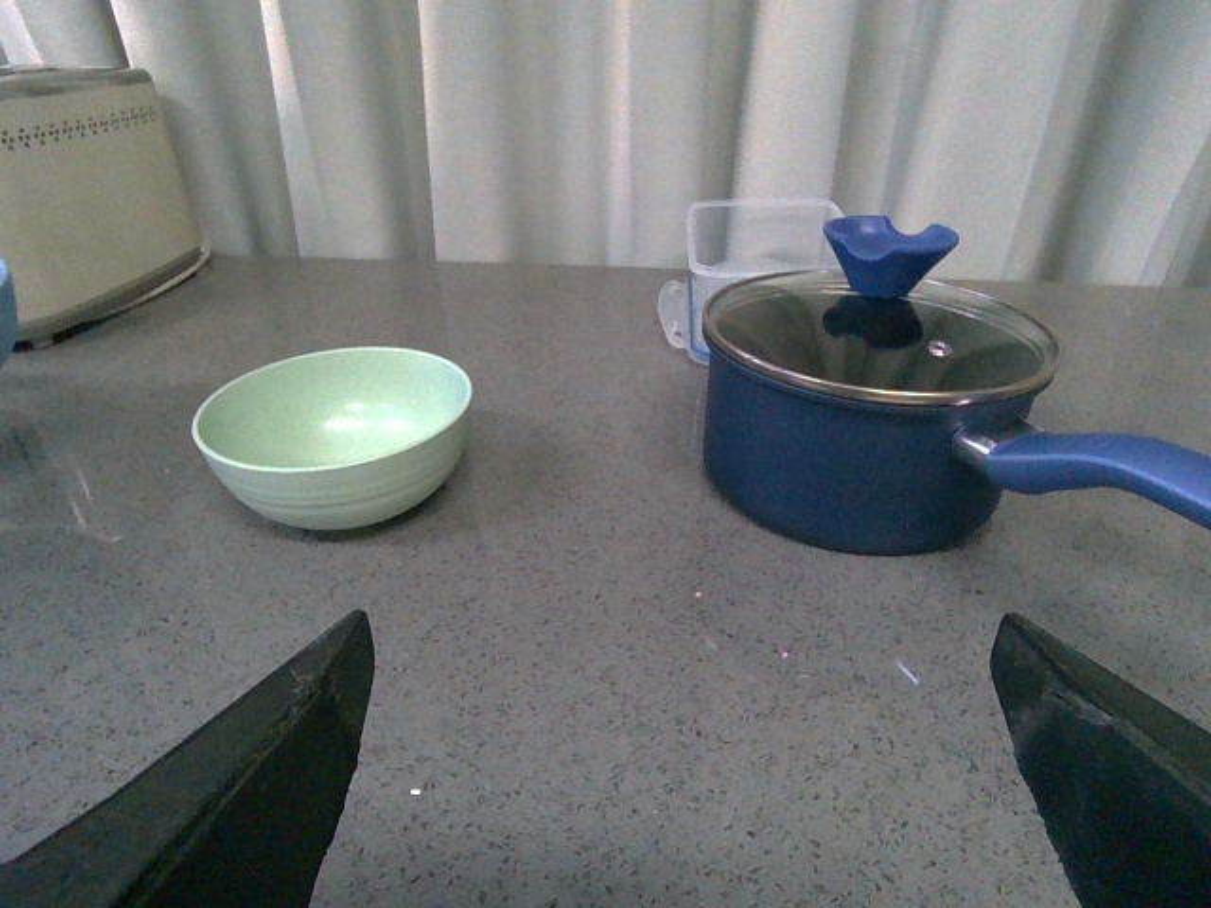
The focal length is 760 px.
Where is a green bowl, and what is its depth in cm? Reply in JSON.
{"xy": [330, 439], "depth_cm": 44.0}
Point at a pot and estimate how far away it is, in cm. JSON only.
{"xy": [867, 430], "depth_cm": 32.9}
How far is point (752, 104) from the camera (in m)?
0.690
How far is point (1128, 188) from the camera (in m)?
0.705
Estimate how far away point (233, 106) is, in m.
0.756
